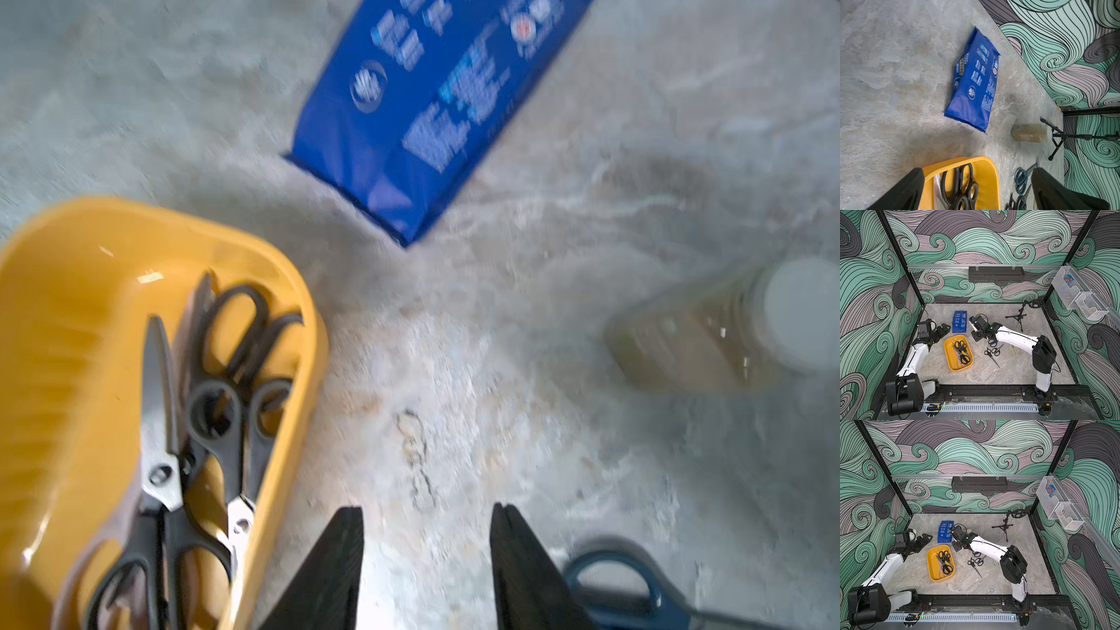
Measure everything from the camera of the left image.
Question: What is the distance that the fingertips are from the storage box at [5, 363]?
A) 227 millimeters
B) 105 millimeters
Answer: A)

